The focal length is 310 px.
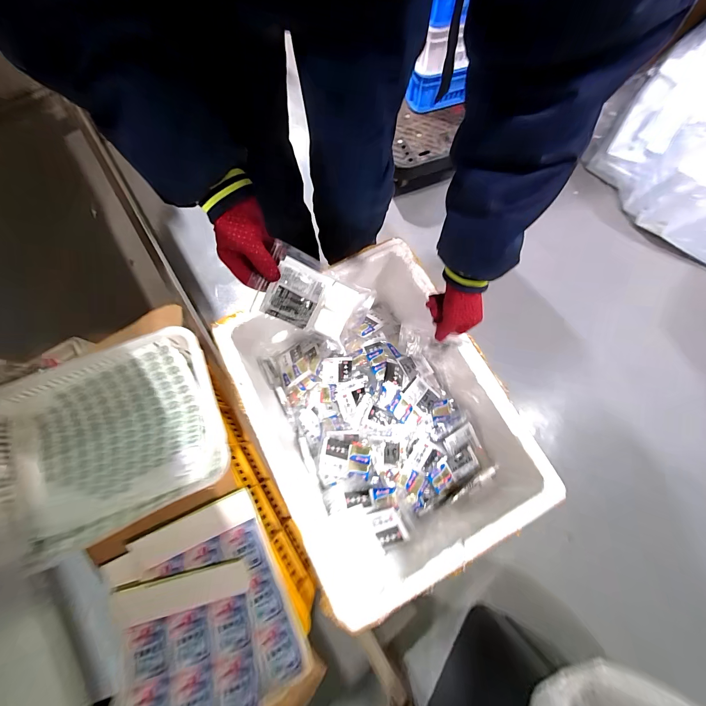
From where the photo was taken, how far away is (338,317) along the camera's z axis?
439 millimetres

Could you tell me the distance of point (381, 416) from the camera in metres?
0.715

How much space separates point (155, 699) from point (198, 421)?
37.9 centimetres

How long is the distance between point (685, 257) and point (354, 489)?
1269mm

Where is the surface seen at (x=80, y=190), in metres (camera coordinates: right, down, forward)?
(-1.023, -0.609, 1.145)

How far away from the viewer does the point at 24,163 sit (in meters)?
1.001

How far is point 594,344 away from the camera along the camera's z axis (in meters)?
1.035

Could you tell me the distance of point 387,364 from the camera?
75.7cm

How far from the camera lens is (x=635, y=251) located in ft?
3.360

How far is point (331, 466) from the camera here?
68.8cm

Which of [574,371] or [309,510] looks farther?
[574,371]

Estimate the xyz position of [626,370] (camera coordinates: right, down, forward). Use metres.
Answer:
(0.832, 0.054, 0.929)

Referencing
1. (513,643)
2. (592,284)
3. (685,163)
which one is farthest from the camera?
(592,284)

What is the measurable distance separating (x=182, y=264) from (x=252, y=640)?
968 millimetres

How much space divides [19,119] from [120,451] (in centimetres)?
127.2

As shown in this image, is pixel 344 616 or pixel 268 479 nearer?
pixel 344 616

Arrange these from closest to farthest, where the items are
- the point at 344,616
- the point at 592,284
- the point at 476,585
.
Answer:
the point at 344,616
the point at 476,585
the point at 592,284

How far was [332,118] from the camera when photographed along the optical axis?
46.4cm

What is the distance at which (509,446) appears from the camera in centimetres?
60.0

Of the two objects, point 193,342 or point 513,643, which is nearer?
point 193,342

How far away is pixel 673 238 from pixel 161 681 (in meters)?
1.592

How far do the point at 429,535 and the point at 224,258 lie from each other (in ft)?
2.027

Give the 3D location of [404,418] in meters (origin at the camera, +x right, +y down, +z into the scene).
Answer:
(0.116, 0.149, 0.695)
